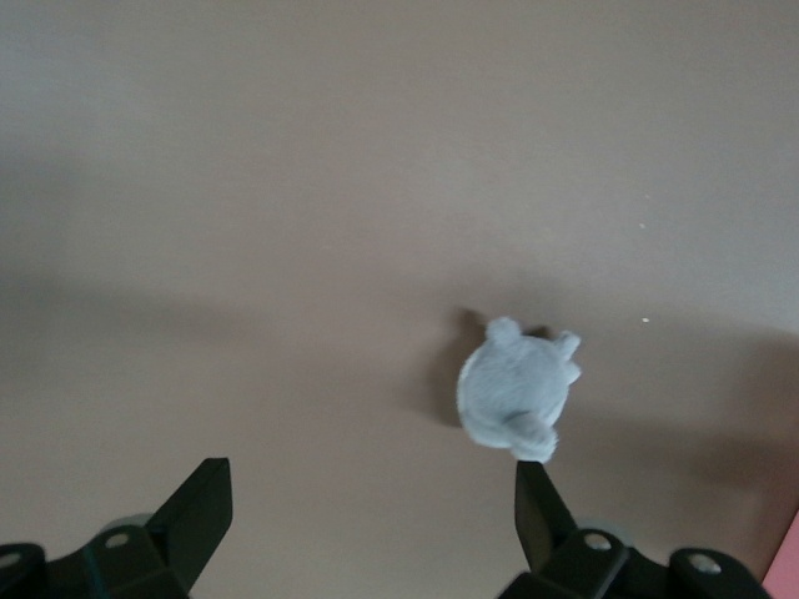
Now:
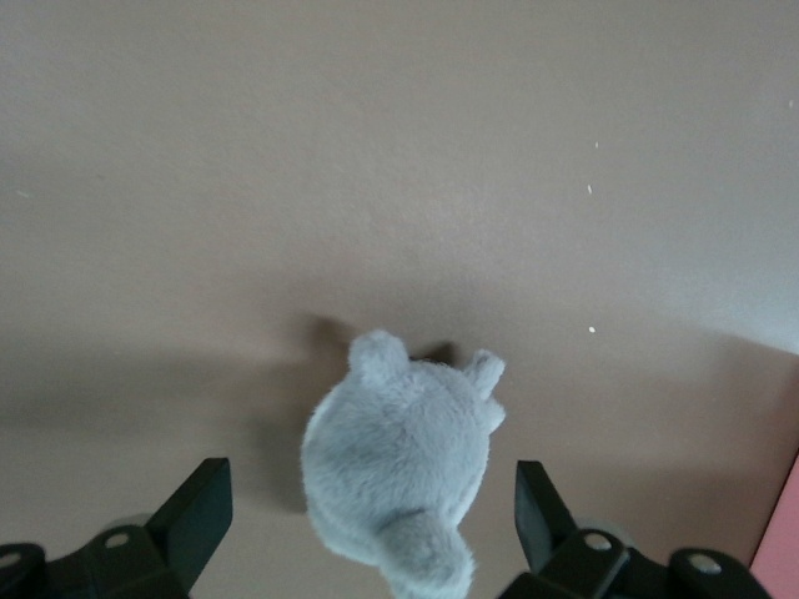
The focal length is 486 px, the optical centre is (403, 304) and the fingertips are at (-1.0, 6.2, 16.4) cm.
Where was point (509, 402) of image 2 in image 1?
[583, 365]
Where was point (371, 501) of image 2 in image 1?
[501, 406]
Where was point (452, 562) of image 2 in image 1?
[545, 434]
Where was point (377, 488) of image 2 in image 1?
[504, 400]
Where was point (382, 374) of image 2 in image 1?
[506, 341]
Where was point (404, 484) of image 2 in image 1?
[519, 398]
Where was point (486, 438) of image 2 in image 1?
[566, 384]
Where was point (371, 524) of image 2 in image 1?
[501, 418]
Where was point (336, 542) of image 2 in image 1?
[480, 432]
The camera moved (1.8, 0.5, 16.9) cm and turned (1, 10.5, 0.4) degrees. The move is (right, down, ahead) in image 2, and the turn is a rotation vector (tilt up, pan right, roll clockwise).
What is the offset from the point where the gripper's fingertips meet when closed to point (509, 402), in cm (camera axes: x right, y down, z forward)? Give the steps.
Same point in image 1: (583, 365)
Lens distortion: small
Without the rotation = (583, 365) rotated by (-1, -10.5, -0.4) degrees = (488, 370)
Parallax in y = 370 - 402 = -32 px
Pixels from centre = 370 - 304 = 66 px
Depth = (focal length × move down - pixels from centre × move ahead) / parallax = (486 × 0.5 - 66 × 16.9) / (-32) = (243 - 1115.4) / (-32) = -872.4 / (-32) = 27.3 cm
Right of the camera = (x - centre x) × depth / focal length = (509 - 403) × 27.3 / 486 = 6.0 cm
Down from the camera = (y - centre y) × depth / focal length = (402 - 304) × 27.3 / 486 = 5.5 cm
From the fingertips = (right, down, depth) - fingertips = (6.0, 5.5, 27.3) - (-1.0, 6.2, 16.4) = (7.0, -0.7, 10.9) cm
Would closing now pinch that exact spot? no
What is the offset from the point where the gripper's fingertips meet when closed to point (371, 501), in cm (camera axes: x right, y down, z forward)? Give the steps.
Same point in image 1: (501, 406)
Lens distortion: small
Without the rotation = (501, 406) rotated by (-1, -10.5, -0.4) degrees = (412, 412)
Parallax in y = 412 - 501 = -89 px
Pixels from centre = 412 - 304 = 108 px
Depth = (focal length × move down - pixels from centre × move ahead) / parallax = (486 × 0.5 - 108 × 16.9) / (-89) = (243 - 1825.2) / (-89) = -1582.2 / (-89) = 17.8 cm
Right of the camera = (x - centre x) × depth / focal length = (371 - 403) × 17.8 / 486 = -1.2 cm
Down from the camera = (y - centre y) × depth / focal length = (501 - 304) × 17.8 / 486 = 7.2 cm
From the fingertips = (right, down, depth) - fingertips = (-1.2, 7.2, 17.8) - (-1.0, 6.2, 16.4) = (-0.2, 1.0, 1.4) cm
Would closing now pinch that exact spot? maybe
